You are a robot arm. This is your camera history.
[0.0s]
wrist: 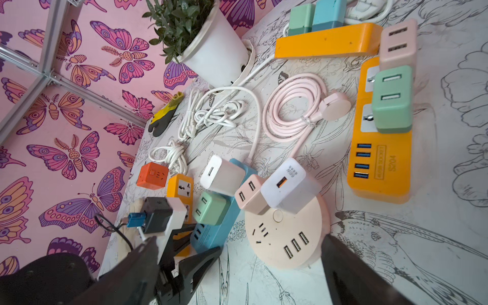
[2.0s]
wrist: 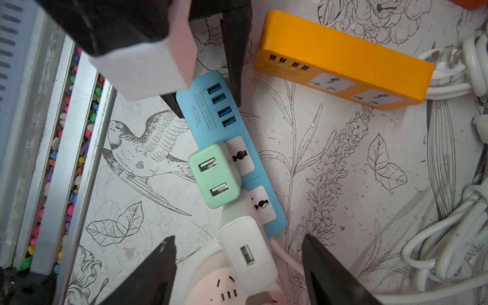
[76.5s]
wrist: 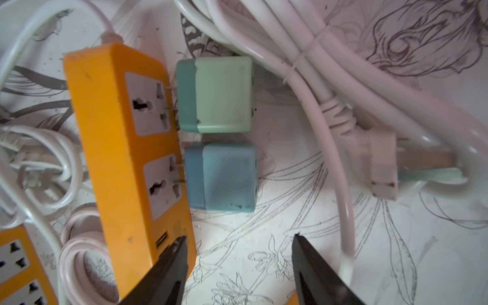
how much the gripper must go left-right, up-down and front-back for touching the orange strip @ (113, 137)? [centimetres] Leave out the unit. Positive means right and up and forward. (-6.8, +5.2, +2.1)
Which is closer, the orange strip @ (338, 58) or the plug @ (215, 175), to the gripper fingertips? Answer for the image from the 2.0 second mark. plug
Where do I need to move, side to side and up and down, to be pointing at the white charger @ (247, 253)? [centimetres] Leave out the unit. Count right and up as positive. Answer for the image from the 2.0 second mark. (+0.5, -2.0)
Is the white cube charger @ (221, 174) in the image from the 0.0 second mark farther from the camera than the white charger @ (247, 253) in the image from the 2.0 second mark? yes
